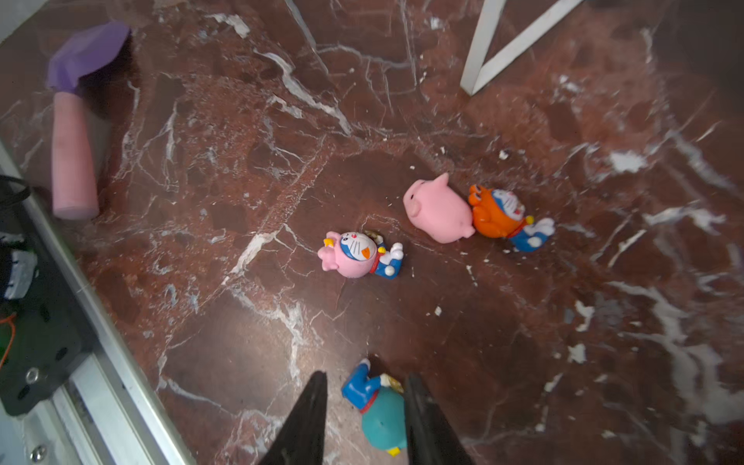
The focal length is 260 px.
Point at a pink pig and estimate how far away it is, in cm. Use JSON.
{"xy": [438, 212], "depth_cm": 16.3}
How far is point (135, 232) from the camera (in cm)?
21.8
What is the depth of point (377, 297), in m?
0.181
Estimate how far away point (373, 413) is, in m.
0.146
